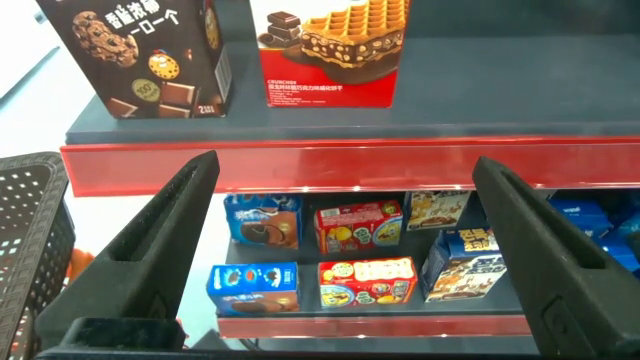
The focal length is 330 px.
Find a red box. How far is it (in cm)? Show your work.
Pixel: (363, 281)
Endpoints: (320, 285), (416, 279)
Apparent size = sqrt((416 - 320)^2 + (285 - 279)^2) = 96 px
Physical size ≈ 14.2 cm
Distance from the camera = focal length * physical size / apparent size = 330 * 14.2 / 96 = 48.8 cm
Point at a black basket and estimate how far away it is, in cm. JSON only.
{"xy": [36, 225], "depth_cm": 26.1}
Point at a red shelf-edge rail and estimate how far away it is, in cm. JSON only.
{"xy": [558, 163], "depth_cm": 23.3}
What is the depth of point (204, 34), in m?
0.202
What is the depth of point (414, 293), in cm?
52.9
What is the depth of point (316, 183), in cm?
23.9
